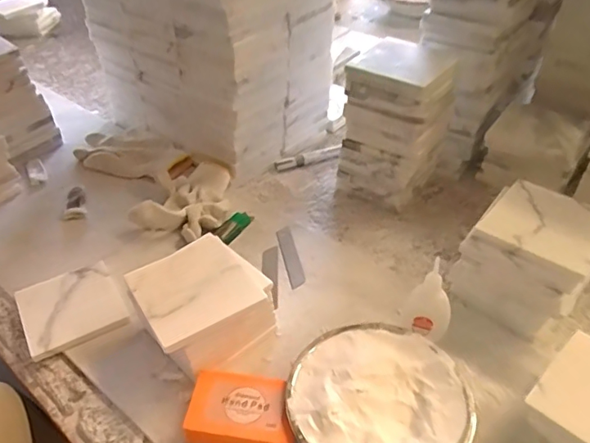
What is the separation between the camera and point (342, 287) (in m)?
0.58

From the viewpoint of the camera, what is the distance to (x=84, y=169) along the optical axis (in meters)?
0.77

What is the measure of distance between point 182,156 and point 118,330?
1.010ft

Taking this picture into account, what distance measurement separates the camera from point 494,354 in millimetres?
516

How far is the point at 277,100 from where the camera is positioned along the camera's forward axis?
73.2 cm

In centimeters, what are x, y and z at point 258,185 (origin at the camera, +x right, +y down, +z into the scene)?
(-5.3, -5.1, 75.7)

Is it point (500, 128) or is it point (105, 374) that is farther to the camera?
point (500, 128)

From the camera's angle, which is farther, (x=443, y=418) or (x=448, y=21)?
(x=448, y=21)

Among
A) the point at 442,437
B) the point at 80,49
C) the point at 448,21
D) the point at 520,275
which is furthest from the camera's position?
the point at 80,49

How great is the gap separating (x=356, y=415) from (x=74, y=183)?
0.54 m

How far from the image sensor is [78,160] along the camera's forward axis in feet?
2.57

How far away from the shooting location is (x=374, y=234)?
2.178 feet

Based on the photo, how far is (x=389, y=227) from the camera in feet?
2.21

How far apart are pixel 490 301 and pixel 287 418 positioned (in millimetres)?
251

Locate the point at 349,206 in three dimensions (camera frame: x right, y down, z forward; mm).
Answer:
(73, -19, 715)

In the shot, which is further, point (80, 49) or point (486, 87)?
point (80, 49)

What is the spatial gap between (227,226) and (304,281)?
0.13 m

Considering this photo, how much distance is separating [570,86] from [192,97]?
52.3cm

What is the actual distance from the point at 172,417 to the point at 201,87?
42.5cm

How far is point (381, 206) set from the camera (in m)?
0.70

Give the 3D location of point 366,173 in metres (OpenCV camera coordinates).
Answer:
(0.092, -0.062, 0.690)

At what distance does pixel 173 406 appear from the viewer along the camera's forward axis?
47.2cm

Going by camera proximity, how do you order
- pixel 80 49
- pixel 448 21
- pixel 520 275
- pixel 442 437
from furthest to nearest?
1. pixel 80 49
2. pixel 448 21
3. pixel 520 275
4. pixel 442 437
